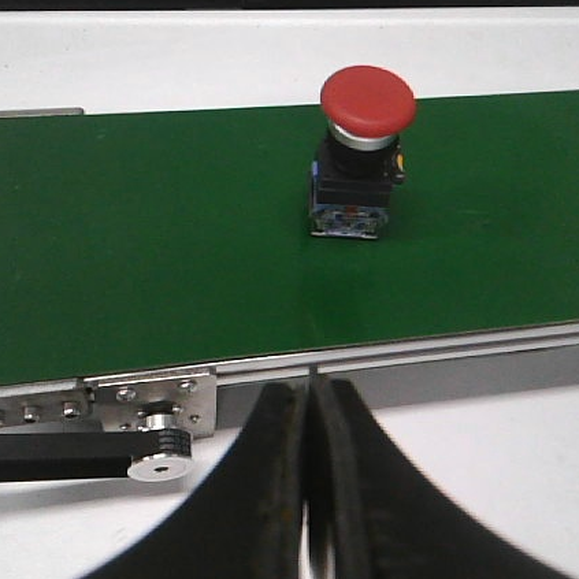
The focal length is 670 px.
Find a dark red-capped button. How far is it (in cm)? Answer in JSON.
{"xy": [367, 100], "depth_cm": 26.2}
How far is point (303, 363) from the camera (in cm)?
28.7
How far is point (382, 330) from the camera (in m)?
0.293
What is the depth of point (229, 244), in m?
0.312
